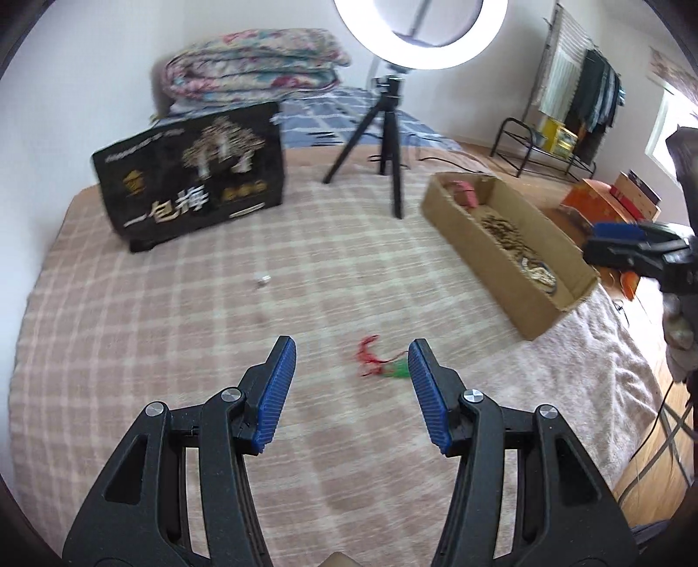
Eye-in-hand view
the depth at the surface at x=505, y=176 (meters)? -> It's roughly 1.494 meters from the lens.
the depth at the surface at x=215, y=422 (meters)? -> It's roughly 0.062 meters from the lens.
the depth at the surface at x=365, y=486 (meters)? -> It's roughly 0.153 meters from the lens.
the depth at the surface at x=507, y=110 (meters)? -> It's roughly 1.660 meters from the lens.
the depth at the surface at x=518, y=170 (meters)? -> It's roughly 1.539 meters from the lens.
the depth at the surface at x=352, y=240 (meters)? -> It's roughly 0.326 meters from the lens.
